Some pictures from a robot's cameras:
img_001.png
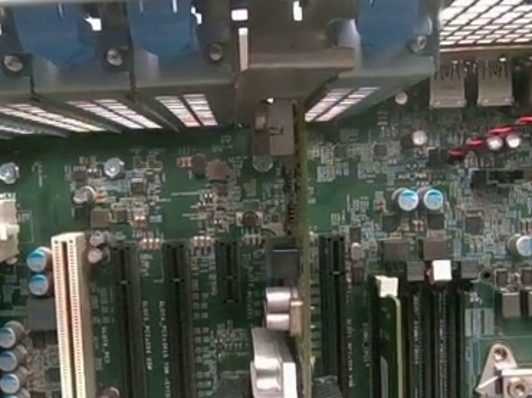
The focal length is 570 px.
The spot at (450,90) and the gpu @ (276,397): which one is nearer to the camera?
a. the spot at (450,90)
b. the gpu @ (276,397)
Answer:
b.
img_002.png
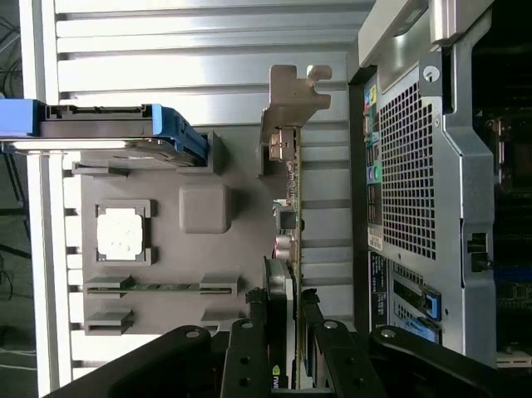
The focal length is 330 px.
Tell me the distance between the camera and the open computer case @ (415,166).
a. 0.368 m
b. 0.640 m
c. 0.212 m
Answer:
c.
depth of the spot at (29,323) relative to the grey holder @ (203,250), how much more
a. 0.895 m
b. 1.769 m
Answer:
a.
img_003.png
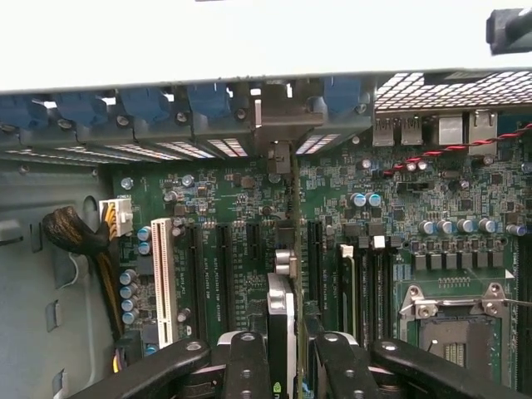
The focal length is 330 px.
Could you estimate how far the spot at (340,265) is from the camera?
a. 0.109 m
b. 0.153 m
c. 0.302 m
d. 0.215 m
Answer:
d.
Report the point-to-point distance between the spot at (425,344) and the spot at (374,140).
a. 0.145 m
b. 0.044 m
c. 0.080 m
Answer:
a.
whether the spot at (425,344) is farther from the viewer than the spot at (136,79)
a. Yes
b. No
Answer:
a.
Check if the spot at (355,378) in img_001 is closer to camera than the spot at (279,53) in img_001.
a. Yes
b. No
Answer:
b.
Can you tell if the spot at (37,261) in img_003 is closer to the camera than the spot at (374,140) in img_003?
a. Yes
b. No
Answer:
a.
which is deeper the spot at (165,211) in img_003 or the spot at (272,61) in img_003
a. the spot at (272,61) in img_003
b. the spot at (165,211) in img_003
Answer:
b.
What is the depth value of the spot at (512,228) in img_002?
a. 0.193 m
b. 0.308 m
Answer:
b.
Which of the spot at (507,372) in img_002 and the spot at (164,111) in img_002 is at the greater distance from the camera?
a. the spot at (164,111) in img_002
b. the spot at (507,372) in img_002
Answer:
b.
